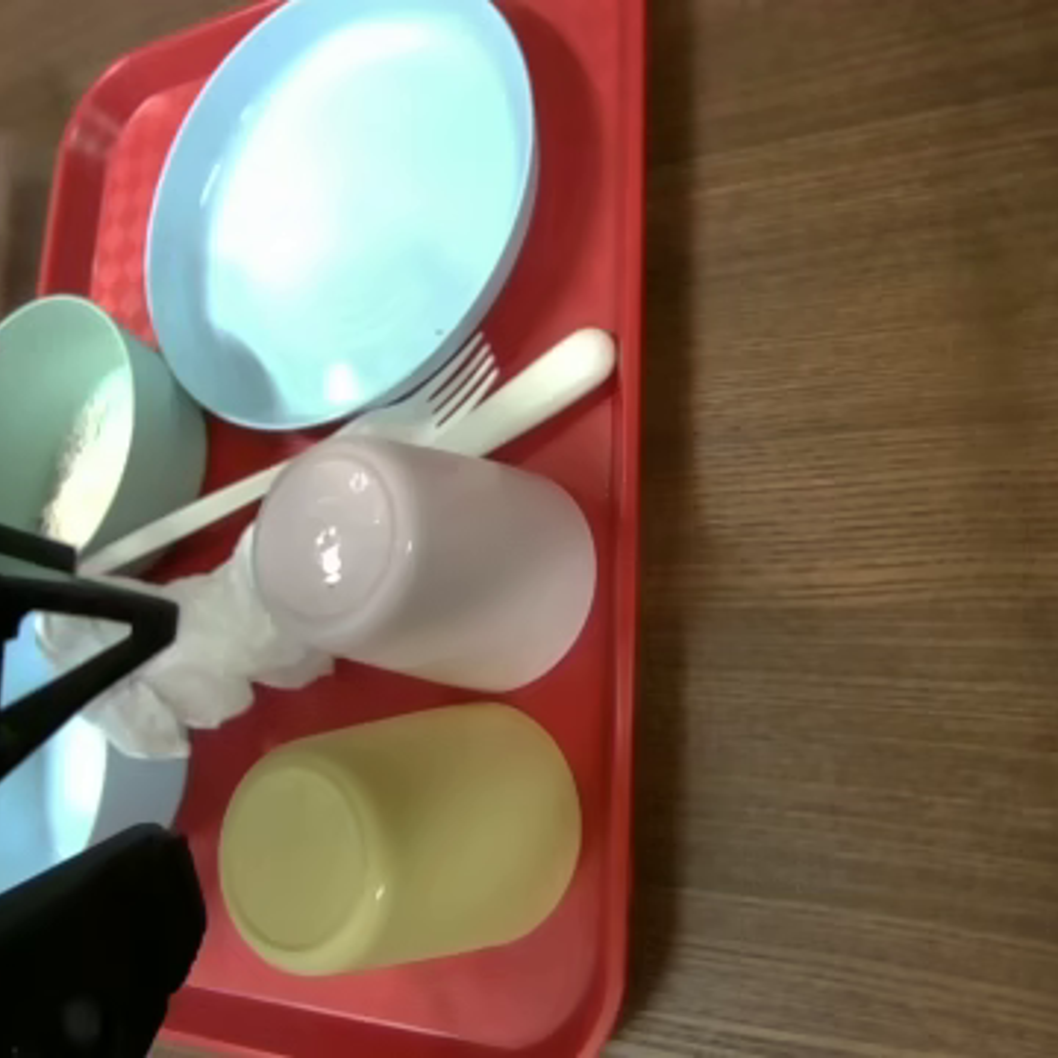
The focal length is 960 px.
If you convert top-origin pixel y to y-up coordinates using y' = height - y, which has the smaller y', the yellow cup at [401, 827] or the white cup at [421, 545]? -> the yellow cup
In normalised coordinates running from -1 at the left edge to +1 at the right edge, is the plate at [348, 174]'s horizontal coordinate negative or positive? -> negative
